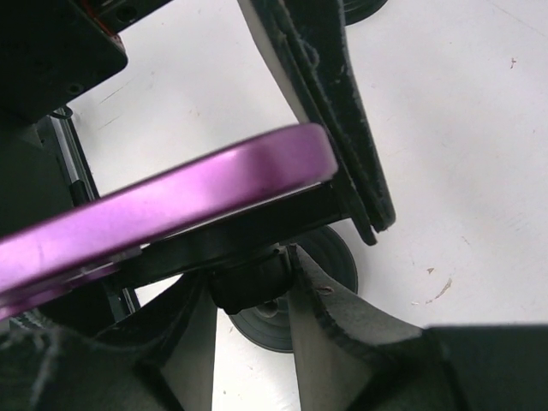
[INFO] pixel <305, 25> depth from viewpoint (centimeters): 6.2
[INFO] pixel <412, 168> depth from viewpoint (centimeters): 32.6
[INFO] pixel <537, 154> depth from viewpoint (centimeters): 30.2
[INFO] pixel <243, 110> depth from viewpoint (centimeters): 39.8
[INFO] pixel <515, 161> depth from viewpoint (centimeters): 30.5
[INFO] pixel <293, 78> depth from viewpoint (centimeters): 6.5
